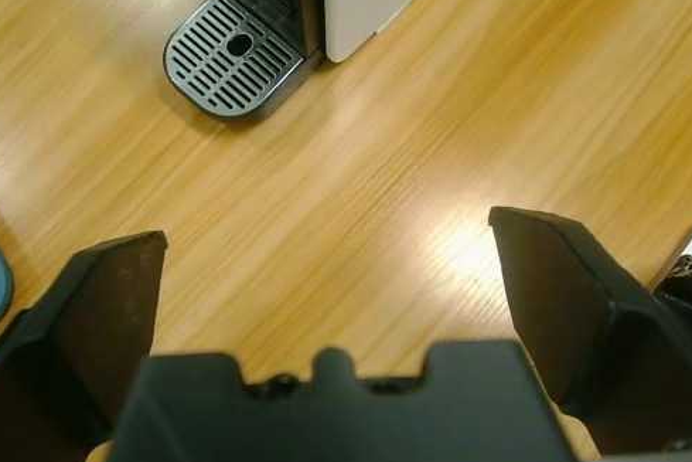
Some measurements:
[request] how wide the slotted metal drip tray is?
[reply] 83 mm
